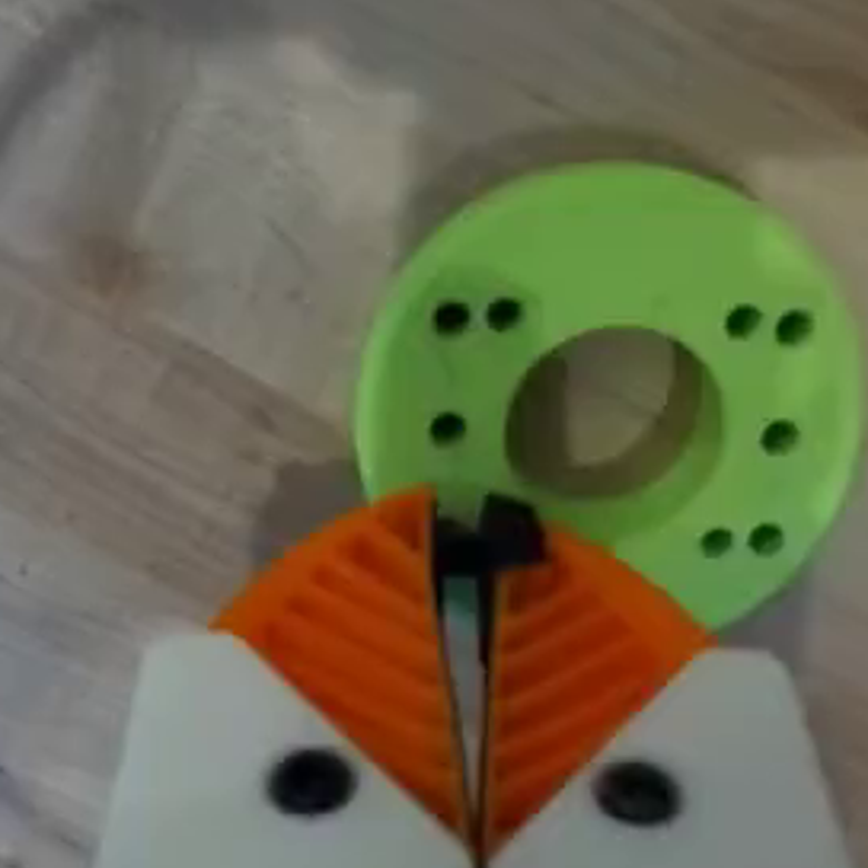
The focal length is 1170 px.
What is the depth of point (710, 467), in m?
0.20
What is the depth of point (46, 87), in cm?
19.4
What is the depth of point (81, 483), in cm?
21.7
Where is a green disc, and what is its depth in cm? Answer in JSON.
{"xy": [604, 244], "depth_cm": 18.8}
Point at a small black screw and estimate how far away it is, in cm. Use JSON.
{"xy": [314, 780], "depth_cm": 14.2}
